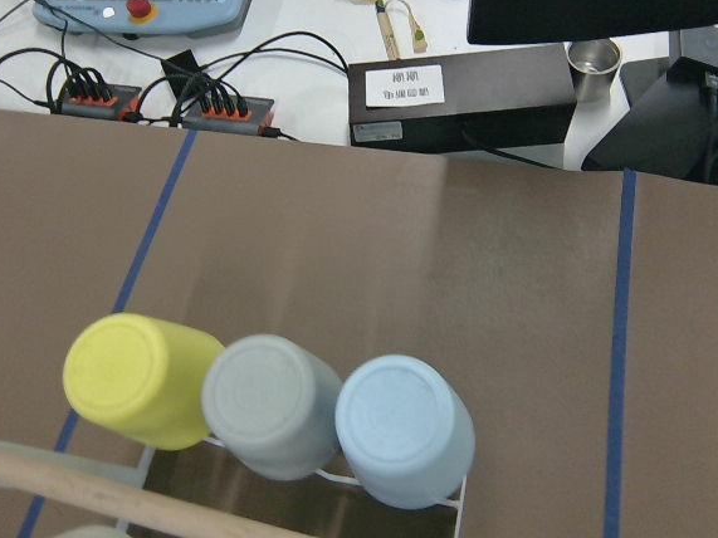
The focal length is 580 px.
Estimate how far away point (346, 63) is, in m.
0.71
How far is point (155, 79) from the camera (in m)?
0.74
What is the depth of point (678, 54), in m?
0.58
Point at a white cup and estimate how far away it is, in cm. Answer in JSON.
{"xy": [269, 394], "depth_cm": 28.5}
